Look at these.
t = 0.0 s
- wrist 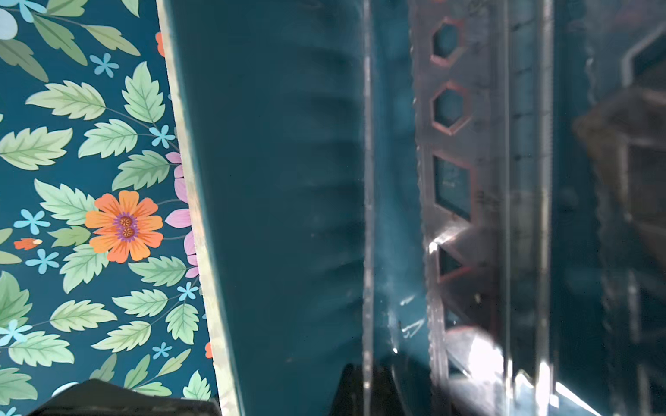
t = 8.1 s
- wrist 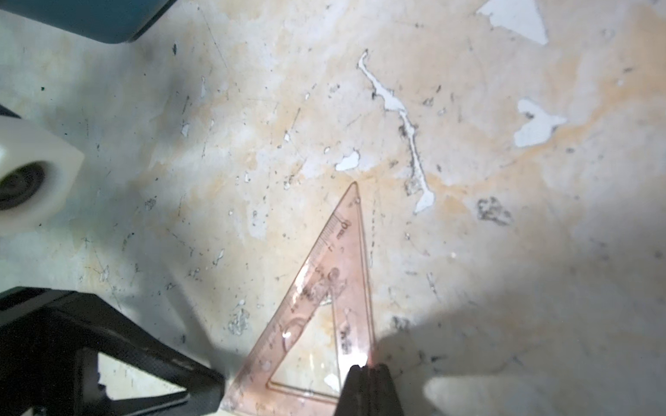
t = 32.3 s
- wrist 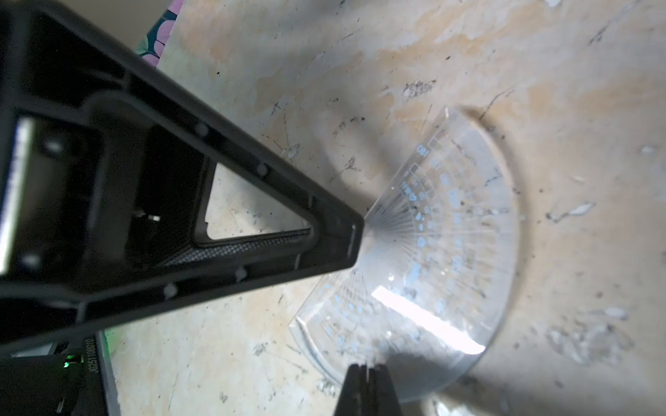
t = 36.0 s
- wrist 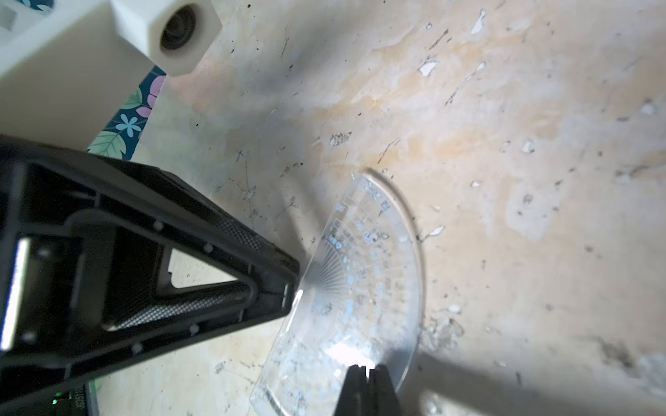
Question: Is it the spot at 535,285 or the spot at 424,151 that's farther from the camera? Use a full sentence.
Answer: Comparing the spot at 424,151 and the spot at 535,285, the more distant object is the spot at 424,151.

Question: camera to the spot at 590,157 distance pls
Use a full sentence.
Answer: From the viewpoint of this photo, the spot at 590,157 is 7.0 cm away.

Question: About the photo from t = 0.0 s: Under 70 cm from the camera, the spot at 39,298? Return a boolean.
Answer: true

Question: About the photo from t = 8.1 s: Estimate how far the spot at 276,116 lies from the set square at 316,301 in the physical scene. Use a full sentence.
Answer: In the real scene, the set square at 316,301 and the spot at 276,116 are separated by 7.4 cm, point to point.

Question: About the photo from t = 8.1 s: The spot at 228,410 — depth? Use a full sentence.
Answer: Seen from the camera, the spot at 228,410 lies at a depth of 14.4 cm.

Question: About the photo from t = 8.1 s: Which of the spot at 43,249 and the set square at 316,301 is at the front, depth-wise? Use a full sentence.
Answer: From the camera's viewpoint, the closer of the spot at 43,249 and the set square at 316,301 is the set square at 316,301.

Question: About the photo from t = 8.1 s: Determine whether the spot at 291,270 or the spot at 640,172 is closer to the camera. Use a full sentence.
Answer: Between the spot at 291,270 and the spot at 640,172, the one closer to the camera is the spot at 640,172.

